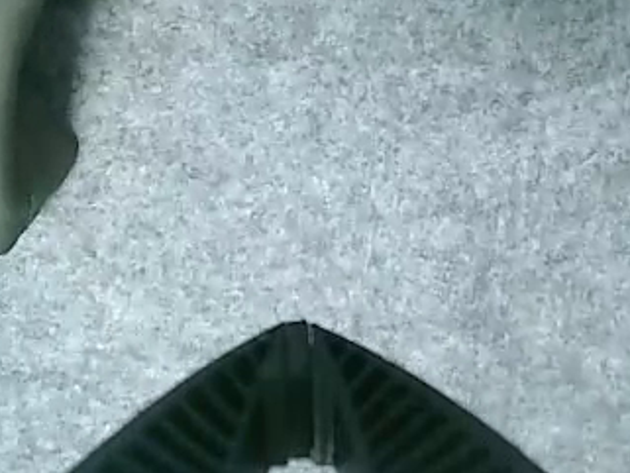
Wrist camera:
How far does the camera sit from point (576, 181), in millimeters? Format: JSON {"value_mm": 216}
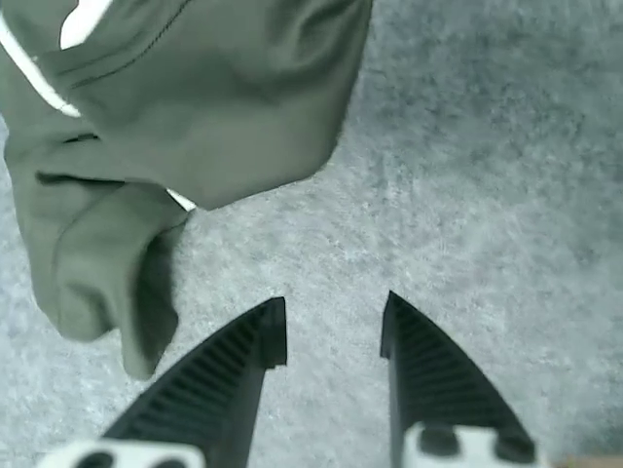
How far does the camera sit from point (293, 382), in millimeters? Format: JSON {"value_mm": 230}
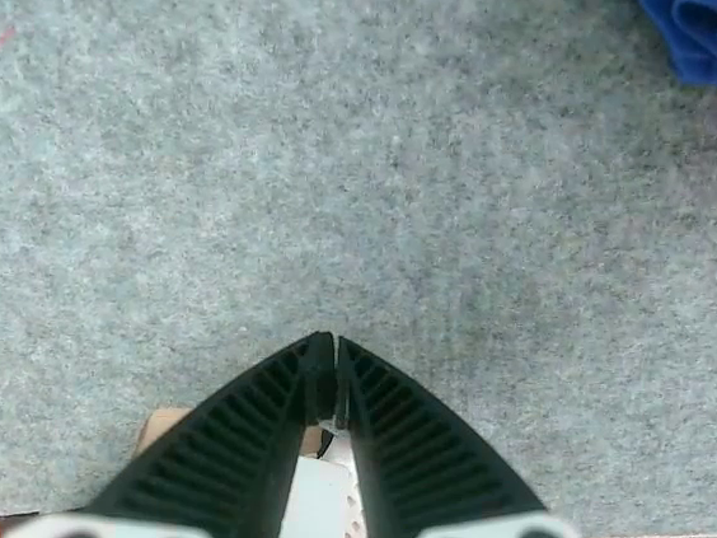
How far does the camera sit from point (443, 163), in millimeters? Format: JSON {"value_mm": 191}
